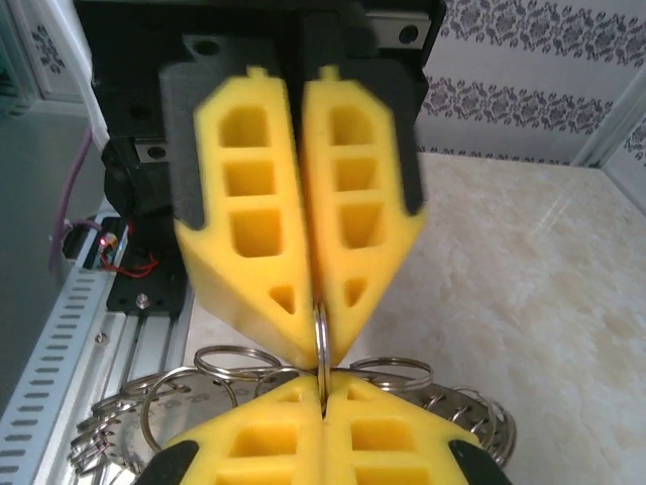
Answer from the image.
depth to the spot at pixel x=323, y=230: 8.6 centimetres
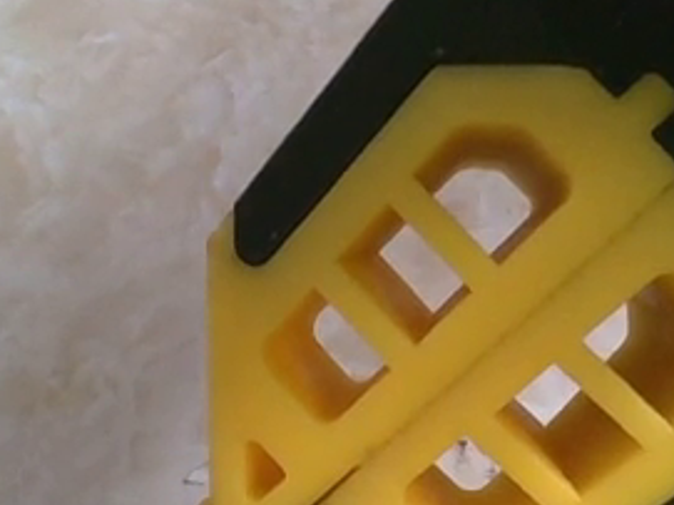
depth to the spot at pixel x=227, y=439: 9.7 centimetres
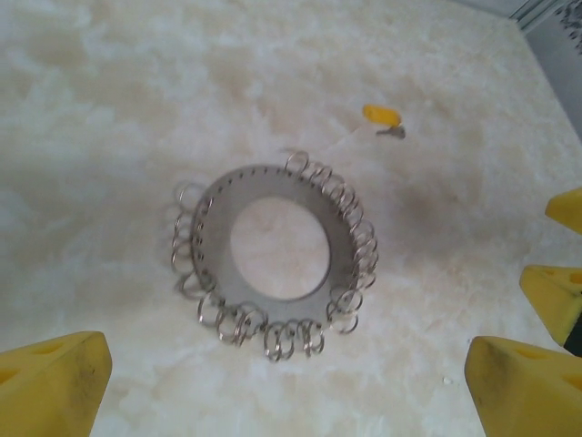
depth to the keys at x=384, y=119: 38.9 centimetres
